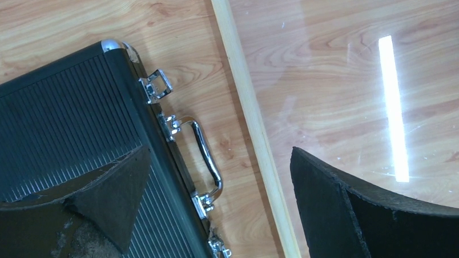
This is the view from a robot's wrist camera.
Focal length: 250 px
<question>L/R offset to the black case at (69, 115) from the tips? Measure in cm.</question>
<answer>left by 14 cm</answer>
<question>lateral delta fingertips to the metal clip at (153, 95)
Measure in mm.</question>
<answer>left by 69 mm</answer>
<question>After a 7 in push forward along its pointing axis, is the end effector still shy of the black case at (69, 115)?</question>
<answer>no</answer>
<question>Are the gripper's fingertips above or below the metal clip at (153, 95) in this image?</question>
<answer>below</answer>
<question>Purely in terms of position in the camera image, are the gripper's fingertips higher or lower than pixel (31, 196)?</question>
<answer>higher</answer>
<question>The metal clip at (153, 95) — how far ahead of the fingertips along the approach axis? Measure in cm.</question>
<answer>10 cm</answer>
